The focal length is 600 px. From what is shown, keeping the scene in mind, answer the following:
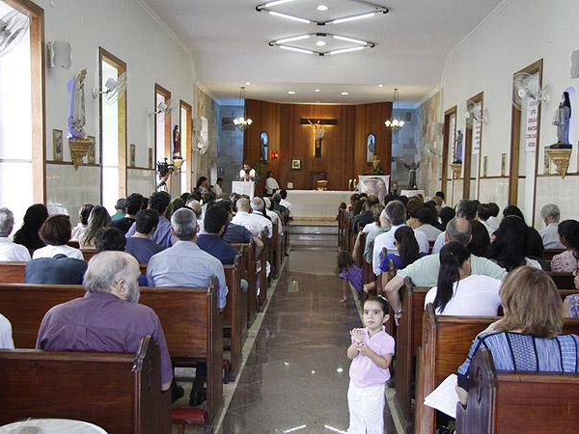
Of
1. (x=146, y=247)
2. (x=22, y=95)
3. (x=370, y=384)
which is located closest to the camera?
(x=370, y=384)

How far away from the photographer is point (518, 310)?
2147mm

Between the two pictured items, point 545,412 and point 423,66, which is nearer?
point 545,412

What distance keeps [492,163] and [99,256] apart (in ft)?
28.1

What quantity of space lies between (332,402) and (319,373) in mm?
554

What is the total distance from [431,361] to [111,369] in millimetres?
1423

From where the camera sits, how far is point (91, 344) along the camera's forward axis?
230 cm

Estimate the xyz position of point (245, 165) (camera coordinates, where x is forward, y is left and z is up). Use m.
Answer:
(15.86, 1.15, 1.36)

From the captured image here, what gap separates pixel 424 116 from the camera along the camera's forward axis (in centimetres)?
1686

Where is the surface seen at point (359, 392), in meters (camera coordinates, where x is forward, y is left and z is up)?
(2.98, -0.35, -0.87)

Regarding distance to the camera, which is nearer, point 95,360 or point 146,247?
point 95,360

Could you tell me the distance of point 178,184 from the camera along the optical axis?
13247mm

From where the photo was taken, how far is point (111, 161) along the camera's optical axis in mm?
9331

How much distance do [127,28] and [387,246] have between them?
247 inches

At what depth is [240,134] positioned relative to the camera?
61.1 feet

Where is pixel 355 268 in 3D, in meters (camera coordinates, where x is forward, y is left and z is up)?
(5.95, -0.66, -0.51)

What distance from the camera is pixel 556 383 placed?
1915 mm

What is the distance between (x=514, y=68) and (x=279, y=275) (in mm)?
4644

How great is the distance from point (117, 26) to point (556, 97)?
242 inches

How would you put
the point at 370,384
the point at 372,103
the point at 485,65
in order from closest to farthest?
the point at 370,384
the point at 485,65
the point at 372,103

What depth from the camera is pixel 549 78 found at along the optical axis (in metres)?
7.51

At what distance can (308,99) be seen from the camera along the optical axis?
18.2 metres
